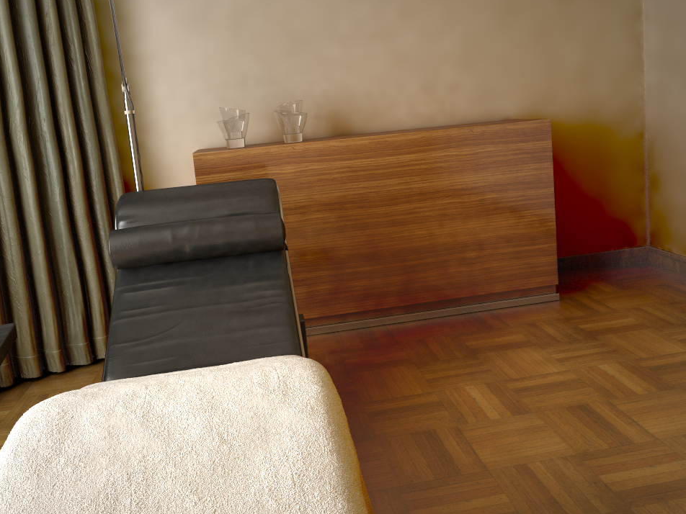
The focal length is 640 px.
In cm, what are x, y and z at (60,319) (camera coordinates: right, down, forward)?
(-124, 27, 284)

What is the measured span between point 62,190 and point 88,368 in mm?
793

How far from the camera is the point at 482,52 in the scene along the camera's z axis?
3294 millimetres

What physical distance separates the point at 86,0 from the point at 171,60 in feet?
1.53

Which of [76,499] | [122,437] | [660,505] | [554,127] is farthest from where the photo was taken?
[554,127]

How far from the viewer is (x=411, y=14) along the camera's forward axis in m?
3.20

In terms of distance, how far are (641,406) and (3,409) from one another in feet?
7.57

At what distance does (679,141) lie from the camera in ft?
10.7

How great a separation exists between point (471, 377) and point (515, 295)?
87cm

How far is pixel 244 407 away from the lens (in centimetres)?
120

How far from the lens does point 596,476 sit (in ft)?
5.74

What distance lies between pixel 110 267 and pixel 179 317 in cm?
108

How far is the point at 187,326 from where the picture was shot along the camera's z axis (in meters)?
1.96

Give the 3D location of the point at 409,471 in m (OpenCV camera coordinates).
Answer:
(0.19, 0.60, 1.85)

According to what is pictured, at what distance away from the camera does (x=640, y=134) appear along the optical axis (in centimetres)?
353

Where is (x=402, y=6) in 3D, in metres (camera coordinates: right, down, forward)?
(0.31, -1.29, 3.18)

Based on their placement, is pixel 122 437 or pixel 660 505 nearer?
pixel 122 437

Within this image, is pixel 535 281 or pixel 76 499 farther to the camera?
pixel 535 281

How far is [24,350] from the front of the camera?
273cm

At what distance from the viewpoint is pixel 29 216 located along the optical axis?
265 cm

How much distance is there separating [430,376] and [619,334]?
0.86 meters

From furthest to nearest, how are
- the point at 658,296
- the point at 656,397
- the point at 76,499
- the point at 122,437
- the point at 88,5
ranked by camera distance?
the point at 658,296, the point at 88,5, the point at 656,397, the point at 122,437, the point at 76,499

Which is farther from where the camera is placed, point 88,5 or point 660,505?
point 88,5
